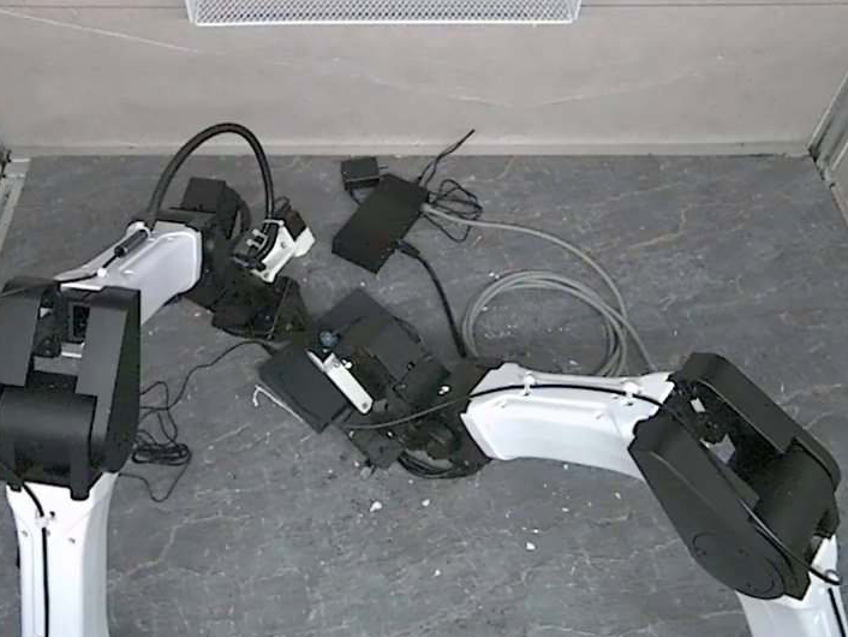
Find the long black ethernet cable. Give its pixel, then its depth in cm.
(401, 243), 111.6 cm
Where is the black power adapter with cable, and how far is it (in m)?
(359, 173), 1.218 m
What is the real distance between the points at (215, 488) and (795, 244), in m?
0.790
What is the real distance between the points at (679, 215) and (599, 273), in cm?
17.0
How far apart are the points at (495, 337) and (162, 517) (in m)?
0.423
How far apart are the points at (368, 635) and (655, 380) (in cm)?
42.0
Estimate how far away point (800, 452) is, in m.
0.550
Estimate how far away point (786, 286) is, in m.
1.098
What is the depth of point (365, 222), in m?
1.143
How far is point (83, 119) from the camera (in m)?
1.229
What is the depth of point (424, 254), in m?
1.119
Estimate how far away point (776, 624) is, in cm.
57.9
